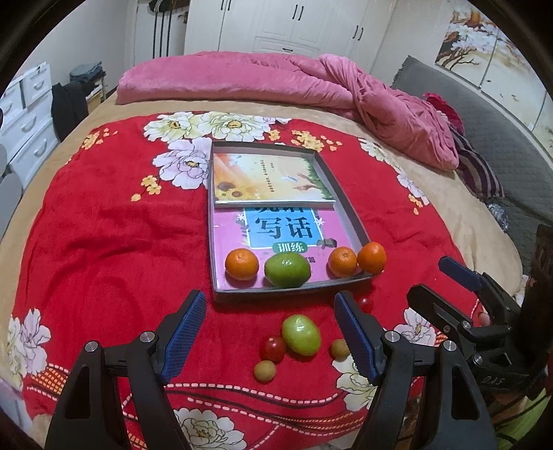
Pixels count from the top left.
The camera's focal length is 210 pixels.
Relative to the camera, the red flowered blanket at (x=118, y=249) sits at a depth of 238 mm.
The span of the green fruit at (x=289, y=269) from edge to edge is 52 mm.
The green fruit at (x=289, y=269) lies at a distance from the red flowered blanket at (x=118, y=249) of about 232 mm.
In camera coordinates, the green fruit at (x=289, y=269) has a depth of 232 mm.
